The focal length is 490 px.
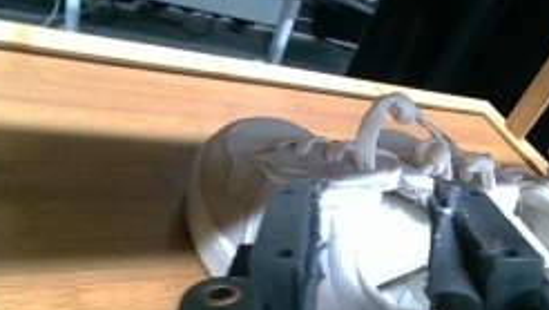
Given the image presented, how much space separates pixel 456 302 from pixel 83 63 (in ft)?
0.799

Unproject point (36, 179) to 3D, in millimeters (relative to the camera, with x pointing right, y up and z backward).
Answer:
(-90, -10, -198)

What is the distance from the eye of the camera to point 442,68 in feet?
5.052

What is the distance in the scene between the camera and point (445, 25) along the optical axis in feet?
4.989

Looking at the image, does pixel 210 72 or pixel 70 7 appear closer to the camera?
pixel 210 72

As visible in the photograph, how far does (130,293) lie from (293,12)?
1865 millimetres

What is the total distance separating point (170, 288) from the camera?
0.574 ft

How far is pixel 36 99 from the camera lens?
0.235 meters

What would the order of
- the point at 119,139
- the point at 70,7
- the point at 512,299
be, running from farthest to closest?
1. the point at 70,7
2. the point at 119,139
3. the point at 512,299

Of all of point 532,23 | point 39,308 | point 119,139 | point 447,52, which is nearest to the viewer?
point 39,308

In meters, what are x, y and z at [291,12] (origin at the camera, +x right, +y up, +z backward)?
(0.073, 0.549, -1.932)

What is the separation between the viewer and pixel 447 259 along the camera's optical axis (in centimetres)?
8.0

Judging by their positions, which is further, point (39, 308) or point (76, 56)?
point (76, 56)

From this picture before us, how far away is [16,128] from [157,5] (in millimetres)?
2148

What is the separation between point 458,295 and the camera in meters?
0.073

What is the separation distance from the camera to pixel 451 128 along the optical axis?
36.1 cm

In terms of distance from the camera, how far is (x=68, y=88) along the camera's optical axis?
249 mm

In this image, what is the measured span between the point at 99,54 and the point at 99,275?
0.469 feet

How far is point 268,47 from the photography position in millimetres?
2300

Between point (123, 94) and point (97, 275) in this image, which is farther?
point (123, 94)

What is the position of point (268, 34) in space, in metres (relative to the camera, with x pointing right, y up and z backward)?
(-0.016, 0.577, -2.418)

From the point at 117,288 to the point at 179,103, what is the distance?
12.3cm

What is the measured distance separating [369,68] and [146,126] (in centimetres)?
152.3
